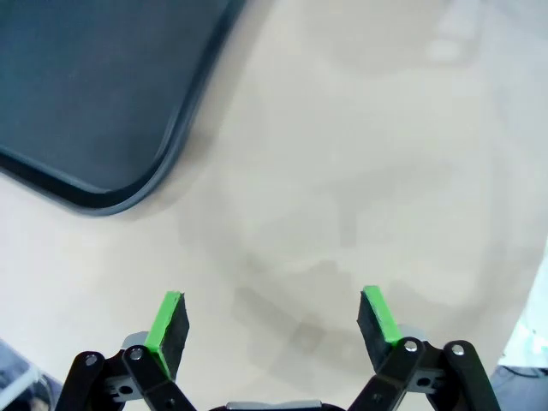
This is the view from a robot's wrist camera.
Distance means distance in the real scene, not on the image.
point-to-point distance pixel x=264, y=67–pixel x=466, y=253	172 millimetres
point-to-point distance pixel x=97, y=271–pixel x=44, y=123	112 millimetres
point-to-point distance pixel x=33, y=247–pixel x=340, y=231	218 millimetres
